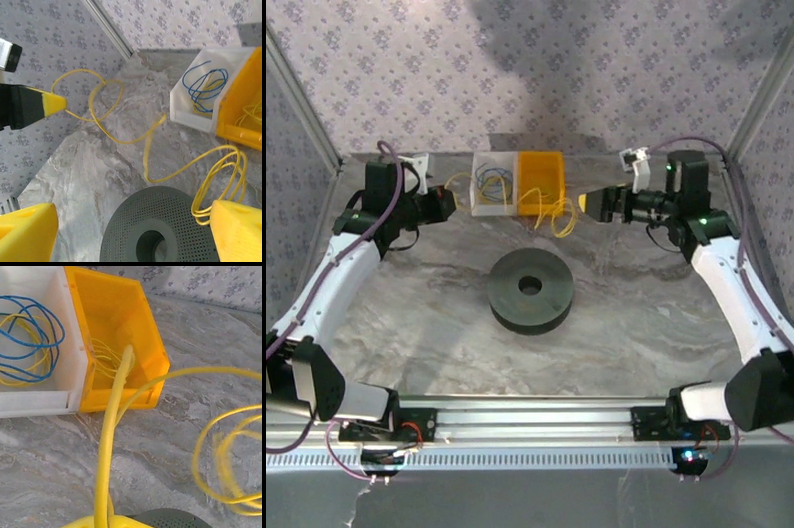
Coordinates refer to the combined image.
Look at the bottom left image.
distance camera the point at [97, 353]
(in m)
The camera is 0.439 m from the point at [97, 353].
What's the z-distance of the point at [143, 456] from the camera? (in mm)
Somewhere near 424 mm.
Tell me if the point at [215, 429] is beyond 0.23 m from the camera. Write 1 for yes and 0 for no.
1
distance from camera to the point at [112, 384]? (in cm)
It's 43.0 cm away.
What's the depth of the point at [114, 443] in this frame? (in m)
About 0.408 m.
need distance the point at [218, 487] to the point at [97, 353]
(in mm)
About 274 mm.
